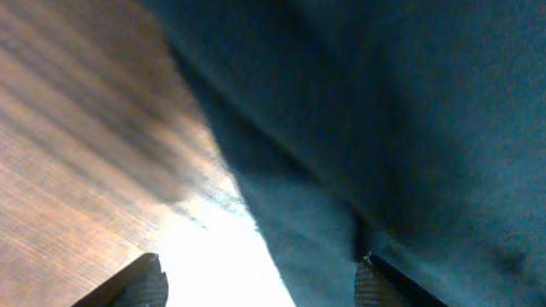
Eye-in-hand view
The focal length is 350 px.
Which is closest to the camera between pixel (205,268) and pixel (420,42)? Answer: pixel (420,42)
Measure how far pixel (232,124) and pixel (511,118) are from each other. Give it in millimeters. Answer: 85
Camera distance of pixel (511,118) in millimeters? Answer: 108
